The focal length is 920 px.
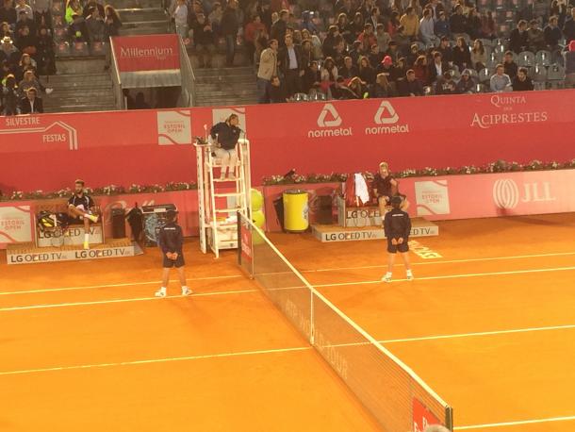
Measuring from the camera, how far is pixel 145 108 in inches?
1064

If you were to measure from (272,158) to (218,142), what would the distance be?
14.0ft

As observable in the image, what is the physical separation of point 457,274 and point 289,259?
13.1 ft

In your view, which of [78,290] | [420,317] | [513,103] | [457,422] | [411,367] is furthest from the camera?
[513,103]

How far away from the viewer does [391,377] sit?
10.4m

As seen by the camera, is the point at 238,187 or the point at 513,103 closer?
the point at 238,187

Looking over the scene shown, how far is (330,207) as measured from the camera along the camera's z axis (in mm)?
24438

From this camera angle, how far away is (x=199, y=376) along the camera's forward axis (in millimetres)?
12961

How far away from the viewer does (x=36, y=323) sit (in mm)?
16094

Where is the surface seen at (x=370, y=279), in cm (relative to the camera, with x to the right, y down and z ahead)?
(168, 128, 1858)

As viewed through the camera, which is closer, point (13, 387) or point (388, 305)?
point (13, 387)

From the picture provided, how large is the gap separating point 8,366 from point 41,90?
14094 mm

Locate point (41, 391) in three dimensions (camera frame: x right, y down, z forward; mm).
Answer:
(-3343, 2393, 12547)

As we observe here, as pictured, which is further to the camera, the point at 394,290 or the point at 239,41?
the point at 239,41

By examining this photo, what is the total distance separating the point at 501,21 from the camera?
109ft

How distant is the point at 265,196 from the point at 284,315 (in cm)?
852

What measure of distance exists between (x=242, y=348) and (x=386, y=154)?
12.6 m

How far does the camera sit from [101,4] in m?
29.3

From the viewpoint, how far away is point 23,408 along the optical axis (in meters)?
11.9

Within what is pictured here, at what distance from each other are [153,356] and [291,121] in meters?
12.2

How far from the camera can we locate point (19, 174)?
78.0ft

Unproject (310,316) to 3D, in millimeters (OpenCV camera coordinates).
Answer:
(357, 1552, 14250)

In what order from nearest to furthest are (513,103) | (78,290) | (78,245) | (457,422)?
(457,422) → (78,290) → (78,245) → (513,103)
